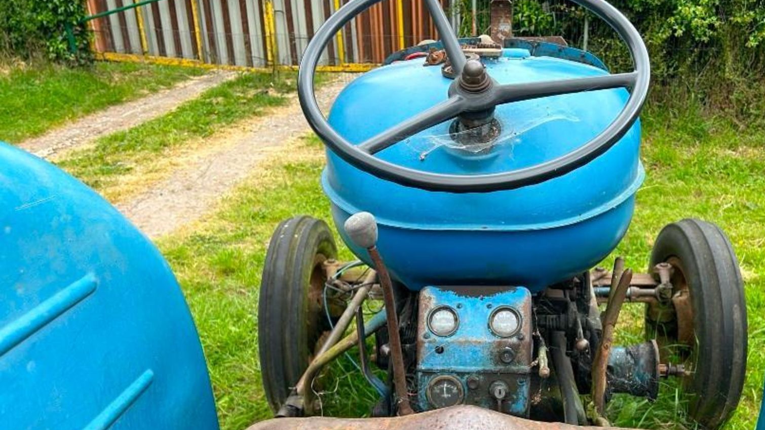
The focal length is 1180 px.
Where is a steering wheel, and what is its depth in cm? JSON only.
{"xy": [475, 83], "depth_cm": 143.0}
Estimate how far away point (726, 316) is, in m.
1.867
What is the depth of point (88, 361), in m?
1.271
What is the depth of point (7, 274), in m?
1.185
